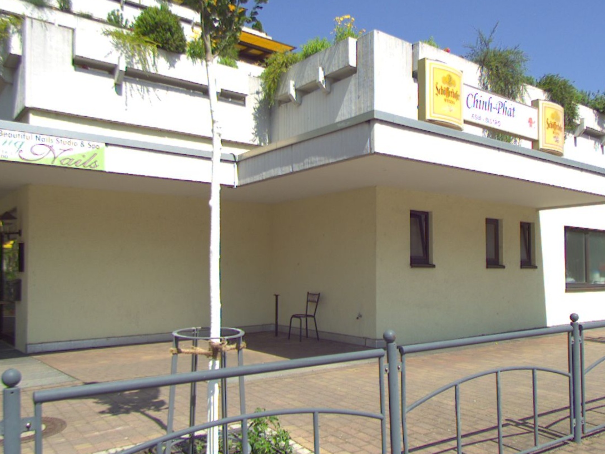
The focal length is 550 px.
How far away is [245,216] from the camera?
11.5m

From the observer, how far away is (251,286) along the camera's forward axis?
11.4 metres

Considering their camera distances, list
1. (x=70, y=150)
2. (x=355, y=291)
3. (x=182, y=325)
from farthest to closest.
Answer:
1. (x=182, y=325)
2. (x=355, y=291)
3. (x=70, y=150)

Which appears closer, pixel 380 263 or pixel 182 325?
pixel 380 263

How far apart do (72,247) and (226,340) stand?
3064 mm

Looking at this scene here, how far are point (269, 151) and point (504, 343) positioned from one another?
5164 millimetres

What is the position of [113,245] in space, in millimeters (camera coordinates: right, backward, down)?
(-3330, -9794, 313)

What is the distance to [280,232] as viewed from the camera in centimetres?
1166

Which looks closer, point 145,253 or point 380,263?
point 380,263

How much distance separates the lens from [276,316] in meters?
11.6

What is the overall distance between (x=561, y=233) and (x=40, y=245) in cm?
1124

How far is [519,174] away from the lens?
27.4ft

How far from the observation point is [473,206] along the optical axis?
36.4 feet

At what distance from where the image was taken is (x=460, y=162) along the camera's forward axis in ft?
24.6

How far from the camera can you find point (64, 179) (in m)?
8.84

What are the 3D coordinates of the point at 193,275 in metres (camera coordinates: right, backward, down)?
(-2.11, -10.66, 0.90)

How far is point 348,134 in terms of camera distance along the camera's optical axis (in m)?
6.94

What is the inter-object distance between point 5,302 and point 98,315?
74.9 inches

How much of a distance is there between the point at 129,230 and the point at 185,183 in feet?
4.89

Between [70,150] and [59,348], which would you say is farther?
[59,348]

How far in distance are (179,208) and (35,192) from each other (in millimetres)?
2526

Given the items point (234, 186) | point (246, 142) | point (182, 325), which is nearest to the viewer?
point (234, 186)

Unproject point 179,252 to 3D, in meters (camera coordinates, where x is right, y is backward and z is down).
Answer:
(-2.33, -10.55, 0.47)
